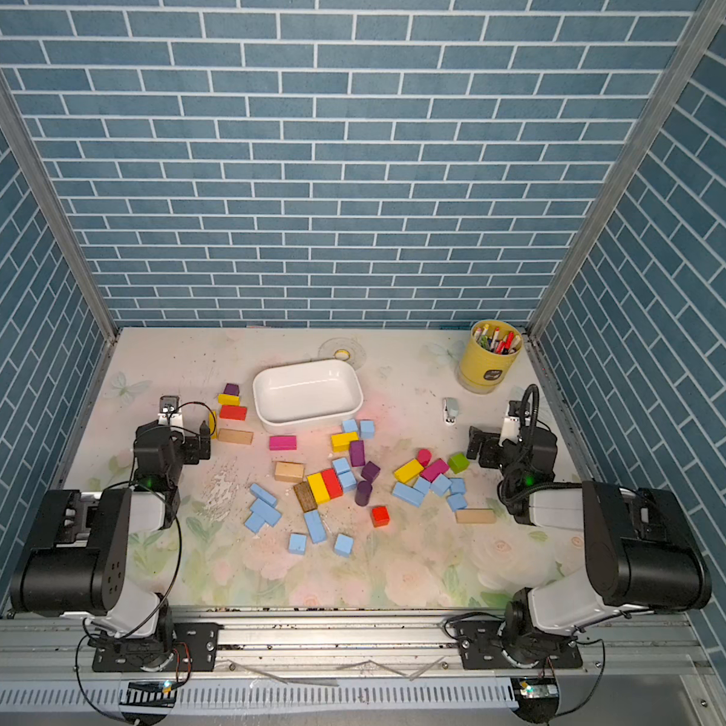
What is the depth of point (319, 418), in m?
0.977
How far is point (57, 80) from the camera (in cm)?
79.8
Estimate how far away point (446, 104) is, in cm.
82.5
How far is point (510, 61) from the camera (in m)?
0.776
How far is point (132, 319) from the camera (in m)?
1.244
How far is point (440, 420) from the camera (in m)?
1.050
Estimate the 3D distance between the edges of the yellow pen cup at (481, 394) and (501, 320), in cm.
18.2
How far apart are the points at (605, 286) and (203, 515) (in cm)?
100.0
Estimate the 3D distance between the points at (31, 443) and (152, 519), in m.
0.437
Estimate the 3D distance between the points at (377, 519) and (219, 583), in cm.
32.4
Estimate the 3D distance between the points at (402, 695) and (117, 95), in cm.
114.8
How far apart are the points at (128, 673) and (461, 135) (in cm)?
113.3
